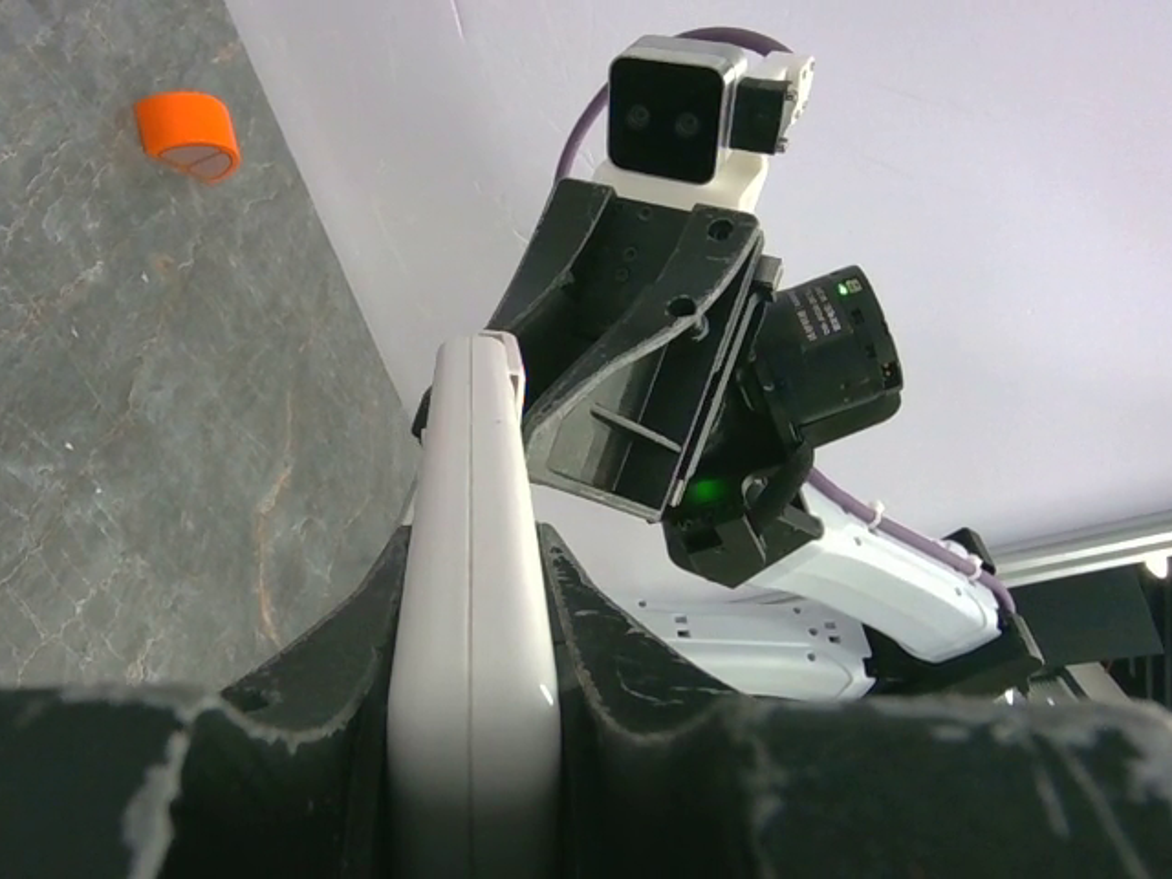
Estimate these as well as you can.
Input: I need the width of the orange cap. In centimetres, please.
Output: From the image, the width of the orange cap is estimated at 5.4 cm.
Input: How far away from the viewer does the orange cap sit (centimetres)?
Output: The scene depth at the orange cap is 46.4 cm.
